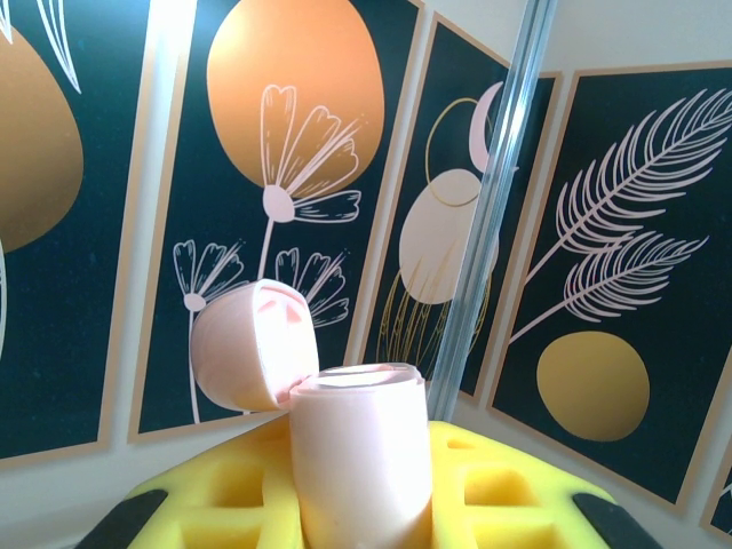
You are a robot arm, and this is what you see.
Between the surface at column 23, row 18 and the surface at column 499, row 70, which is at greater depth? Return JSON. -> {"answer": "surface at column 499, row 70"}
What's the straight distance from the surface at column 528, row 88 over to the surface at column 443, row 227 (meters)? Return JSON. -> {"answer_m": 0.297}
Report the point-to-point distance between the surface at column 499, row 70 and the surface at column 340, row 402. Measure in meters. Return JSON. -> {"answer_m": 0.875}
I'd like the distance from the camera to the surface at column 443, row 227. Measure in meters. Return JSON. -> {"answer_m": 0.814}
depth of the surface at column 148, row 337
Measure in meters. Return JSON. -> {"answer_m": 0.516}
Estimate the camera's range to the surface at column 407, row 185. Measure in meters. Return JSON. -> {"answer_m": 0.730}
